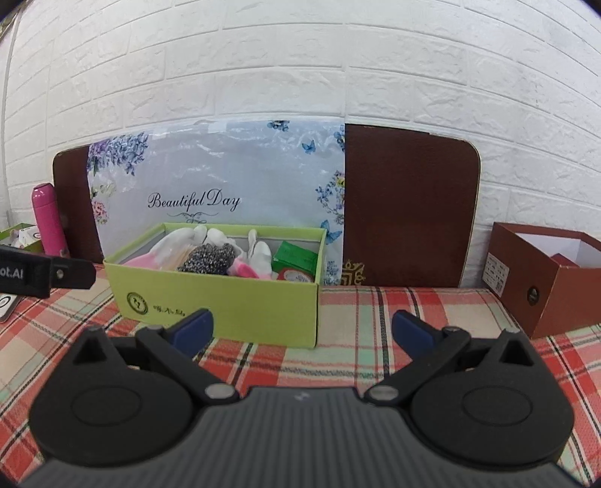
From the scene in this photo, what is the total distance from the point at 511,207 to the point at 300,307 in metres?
0.400

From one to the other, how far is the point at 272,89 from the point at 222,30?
141 mm

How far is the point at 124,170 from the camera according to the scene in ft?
1.339

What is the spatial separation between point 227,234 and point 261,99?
213 millimetres

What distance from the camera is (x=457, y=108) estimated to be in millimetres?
342

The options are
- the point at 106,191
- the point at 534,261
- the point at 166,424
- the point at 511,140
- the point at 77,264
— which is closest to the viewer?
the point at 166,424

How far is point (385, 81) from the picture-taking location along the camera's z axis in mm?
345

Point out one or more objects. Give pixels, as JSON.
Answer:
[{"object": "red tape roll", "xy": [297, 276]}, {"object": "brown box", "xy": [552, 274]}]

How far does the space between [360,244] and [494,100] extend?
33.2 centimetres

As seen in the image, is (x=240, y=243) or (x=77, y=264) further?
(x=240, y=243)

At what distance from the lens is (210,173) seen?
397mm

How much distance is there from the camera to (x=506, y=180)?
367 millimetres

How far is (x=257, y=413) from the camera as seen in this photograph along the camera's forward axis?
49 mm

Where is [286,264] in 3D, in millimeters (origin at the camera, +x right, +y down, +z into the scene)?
(-19, 26, 347)

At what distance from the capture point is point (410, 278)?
420mm

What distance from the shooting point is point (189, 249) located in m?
0.365

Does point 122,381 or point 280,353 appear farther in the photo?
point 280,353

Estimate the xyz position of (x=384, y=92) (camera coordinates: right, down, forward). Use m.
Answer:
(0.121, -0.218, 0.351)
